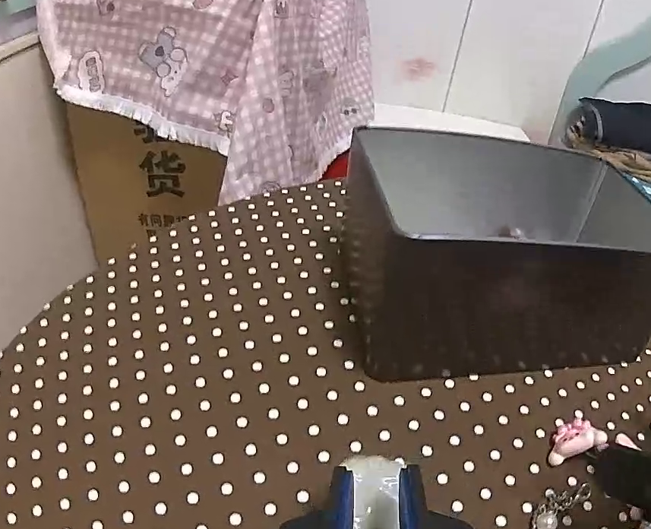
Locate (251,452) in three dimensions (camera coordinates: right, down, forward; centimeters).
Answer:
(-2.7, 6.4, 15.2)

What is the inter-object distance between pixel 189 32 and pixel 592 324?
0.740 meters

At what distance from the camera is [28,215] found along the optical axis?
0.784m

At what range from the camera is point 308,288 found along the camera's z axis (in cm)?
22.2

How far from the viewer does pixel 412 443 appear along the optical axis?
15.7 cm

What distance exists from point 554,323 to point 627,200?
9.6 centimetres

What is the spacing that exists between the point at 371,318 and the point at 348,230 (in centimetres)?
6.2

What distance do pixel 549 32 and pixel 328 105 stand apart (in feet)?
2.574

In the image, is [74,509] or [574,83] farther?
[574,83]

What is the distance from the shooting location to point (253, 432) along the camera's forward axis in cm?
15.8

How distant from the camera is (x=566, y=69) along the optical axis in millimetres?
1304

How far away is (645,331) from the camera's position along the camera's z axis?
180 mm

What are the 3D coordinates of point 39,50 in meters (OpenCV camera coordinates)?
(-0.541, -0.432, 0.704)

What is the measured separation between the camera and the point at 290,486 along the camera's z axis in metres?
0.142

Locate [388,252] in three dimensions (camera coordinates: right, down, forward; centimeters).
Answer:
(2.0, -0.4, 14.7)

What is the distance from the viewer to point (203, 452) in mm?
150

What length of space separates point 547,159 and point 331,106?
961mm

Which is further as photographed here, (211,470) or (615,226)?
(615,226)

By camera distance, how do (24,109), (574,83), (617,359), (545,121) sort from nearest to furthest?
1. (617,359)
2. (24,109)
3. (574,83)
4. (545,121)

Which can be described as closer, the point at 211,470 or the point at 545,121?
the point at 211,470

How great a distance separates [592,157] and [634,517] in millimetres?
185

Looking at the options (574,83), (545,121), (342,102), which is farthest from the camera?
(545,121)

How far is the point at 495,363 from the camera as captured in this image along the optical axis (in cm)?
18.0
